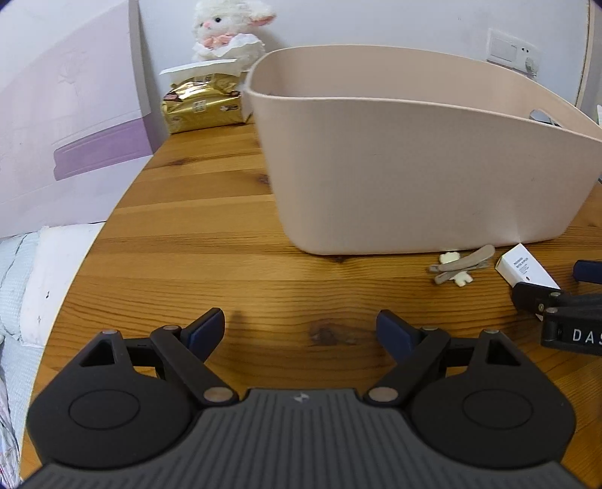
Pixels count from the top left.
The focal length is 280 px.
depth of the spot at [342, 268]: 0.20 m
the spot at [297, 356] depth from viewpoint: 0.16 m
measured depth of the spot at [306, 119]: 0.11 m
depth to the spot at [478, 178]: 0.13 m
